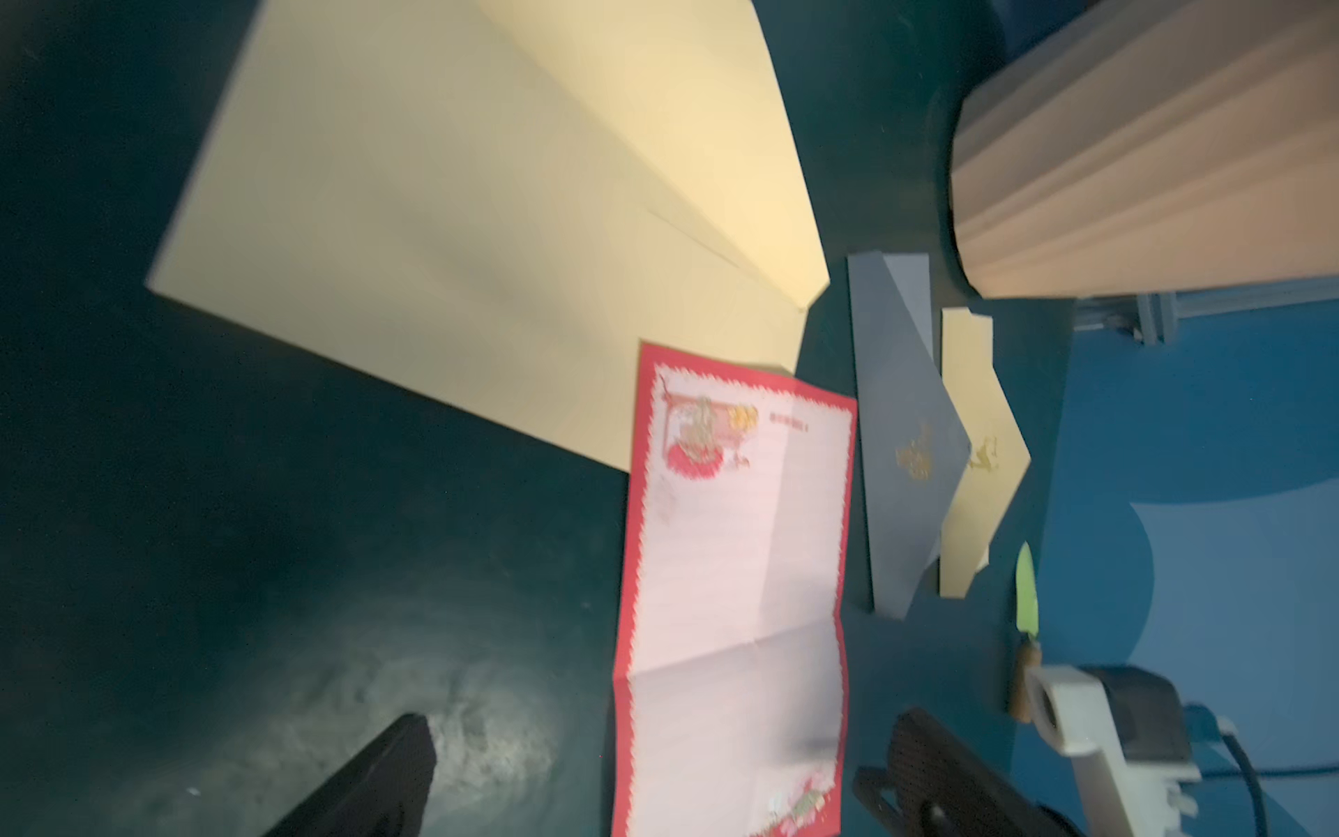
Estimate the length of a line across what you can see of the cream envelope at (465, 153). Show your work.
True size: about 23.0 cm
Edges: (237, 66), (821, 289)
Apparent size = sqrt((821 - 237)^2 + (289 - 66)^2) = 625 px
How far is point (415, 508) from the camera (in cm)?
13.4
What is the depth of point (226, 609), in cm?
11.0
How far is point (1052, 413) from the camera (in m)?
0.58
